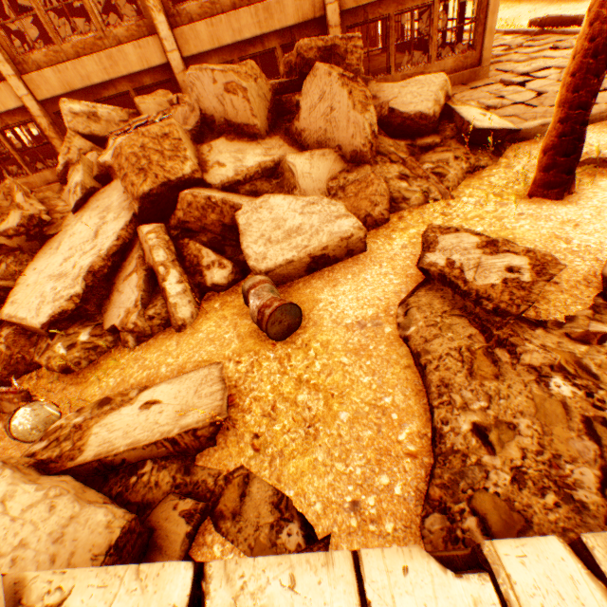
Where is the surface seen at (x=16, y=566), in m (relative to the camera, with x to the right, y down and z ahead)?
(-1.99, 1.83, 2.11)

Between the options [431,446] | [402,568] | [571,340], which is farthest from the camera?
[571,340]

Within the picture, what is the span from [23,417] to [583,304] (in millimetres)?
6855

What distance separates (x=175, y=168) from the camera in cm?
580

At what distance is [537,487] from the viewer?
2156 millimetres

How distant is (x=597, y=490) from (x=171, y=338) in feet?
16.0

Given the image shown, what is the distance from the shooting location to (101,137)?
30.2 feet

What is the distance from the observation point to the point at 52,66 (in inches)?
372

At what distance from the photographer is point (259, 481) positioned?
9.48 feet

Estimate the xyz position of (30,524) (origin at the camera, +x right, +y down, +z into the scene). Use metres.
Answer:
(-2.05, 1.65, 2.28)

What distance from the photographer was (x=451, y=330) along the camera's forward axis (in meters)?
3.21

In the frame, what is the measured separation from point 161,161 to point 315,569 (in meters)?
6.58

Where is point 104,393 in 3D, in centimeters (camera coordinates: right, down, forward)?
(-292, 132, 446)

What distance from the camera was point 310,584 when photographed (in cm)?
104

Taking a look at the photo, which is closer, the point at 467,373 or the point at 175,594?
the point at 175,594

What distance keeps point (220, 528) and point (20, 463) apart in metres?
1.93

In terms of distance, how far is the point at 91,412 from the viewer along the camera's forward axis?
3.68m

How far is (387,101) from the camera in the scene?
718cm

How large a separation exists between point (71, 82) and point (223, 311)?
10.7 meters

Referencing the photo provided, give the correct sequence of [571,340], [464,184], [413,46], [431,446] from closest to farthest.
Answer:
1. [431,446]
2. [571,340]
3. [464,184]
4. [413,46]

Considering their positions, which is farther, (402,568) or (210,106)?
(210,106)

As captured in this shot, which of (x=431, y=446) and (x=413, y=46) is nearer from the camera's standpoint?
(x=431, y=446)

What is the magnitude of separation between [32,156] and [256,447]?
24.7 metres
